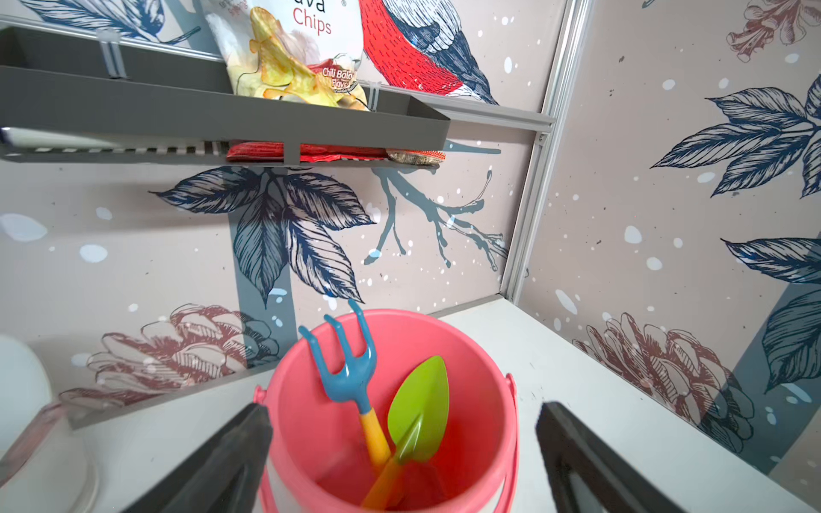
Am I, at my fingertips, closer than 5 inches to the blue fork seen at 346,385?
no
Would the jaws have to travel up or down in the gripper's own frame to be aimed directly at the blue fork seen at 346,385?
down
